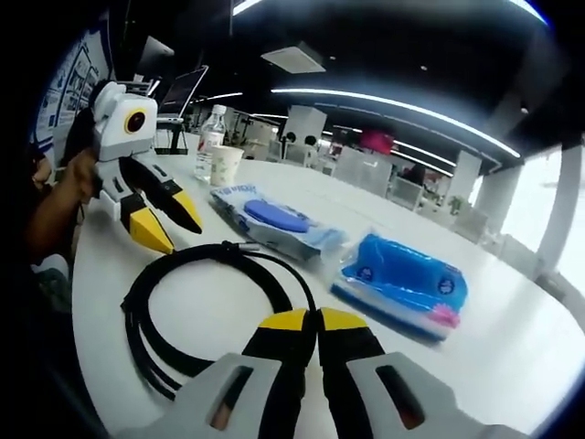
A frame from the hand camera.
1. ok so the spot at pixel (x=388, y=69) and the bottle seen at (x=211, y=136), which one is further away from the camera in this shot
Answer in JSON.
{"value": "spot at pixel (x=388, y=69)"}
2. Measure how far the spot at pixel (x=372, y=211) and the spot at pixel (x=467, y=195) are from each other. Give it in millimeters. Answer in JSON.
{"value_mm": 5622}
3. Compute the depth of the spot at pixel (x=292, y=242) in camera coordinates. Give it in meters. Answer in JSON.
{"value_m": 0.217}
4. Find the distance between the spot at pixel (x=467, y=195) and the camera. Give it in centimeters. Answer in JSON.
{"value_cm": 418.9}
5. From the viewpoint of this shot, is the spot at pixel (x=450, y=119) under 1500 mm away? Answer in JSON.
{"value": false}
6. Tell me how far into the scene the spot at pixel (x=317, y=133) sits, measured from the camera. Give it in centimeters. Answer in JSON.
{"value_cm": 475.9}
